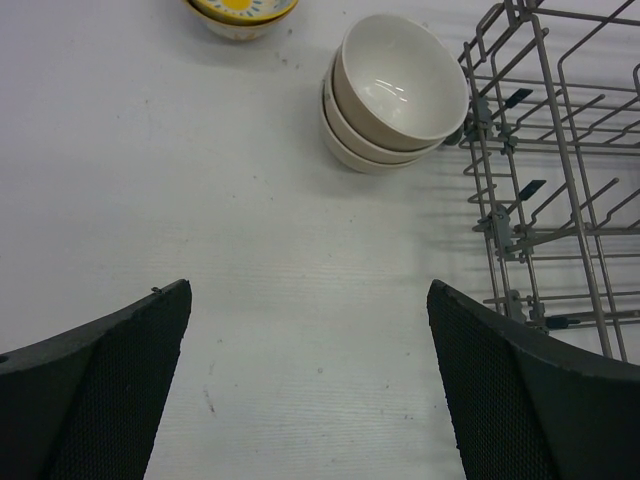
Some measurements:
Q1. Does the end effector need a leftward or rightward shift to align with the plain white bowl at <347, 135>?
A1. Right.

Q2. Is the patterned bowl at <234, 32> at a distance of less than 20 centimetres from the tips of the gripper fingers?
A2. No.

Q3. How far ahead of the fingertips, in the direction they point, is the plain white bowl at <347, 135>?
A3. Approximately 19.6 centimetres.

